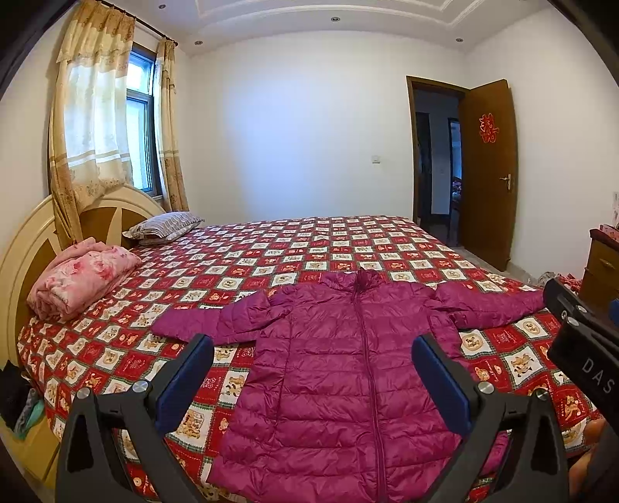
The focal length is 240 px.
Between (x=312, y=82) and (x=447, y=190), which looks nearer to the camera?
(x=312, y=82)

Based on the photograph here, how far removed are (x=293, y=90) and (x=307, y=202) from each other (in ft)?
4.072

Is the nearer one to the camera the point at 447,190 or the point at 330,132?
the point at 330,132

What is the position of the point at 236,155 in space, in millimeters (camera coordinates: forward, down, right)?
(2217, -1158, -782)

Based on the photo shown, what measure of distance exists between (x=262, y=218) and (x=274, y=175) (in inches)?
18.76

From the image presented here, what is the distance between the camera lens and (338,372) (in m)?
0.373

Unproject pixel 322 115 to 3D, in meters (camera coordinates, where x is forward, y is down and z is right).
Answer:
(2.077, -1.536, 0.112)

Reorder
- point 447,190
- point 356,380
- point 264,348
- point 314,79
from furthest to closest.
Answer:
point 447,190 → point 314,79 → point 264,348 → point 356,380

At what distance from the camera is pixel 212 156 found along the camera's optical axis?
2200 mm

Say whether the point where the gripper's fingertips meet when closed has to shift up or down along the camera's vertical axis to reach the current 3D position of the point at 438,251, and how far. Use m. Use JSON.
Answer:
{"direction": "up", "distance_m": 0.098}

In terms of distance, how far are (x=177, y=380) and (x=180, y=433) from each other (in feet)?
1.097

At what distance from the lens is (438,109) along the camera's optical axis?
3.159m

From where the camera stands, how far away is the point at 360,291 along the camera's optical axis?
0.641 meters

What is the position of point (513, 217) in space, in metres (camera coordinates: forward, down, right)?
(1.681, -0.480, 1.978)

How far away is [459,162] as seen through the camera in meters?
3.517

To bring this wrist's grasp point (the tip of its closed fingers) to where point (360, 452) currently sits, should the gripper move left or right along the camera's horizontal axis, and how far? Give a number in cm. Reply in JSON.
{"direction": "right", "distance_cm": 6.4}

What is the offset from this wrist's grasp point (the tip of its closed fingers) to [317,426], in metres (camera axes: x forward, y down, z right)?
(0.155, 0.194, 0.008)

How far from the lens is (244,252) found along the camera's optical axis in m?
1.053

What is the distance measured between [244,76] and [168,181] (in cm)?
138.6

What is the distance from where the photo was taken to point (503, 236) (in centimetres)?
184.7

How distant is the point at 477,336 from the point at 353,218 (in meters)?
1.275

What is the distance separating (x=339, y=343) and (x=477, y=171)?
9.049 feet

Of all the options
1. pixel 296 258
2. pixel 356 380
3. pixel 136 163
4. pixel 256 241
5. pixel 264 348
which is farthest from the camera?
pixel 136 163

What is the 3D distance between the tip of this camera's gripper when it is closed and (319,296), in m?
0.489

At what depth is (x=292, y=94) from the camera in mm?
1979

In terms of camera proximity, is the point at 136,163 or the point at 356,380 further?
the point at 136,163

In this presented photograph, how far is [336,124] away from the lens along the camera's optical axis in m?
2.115
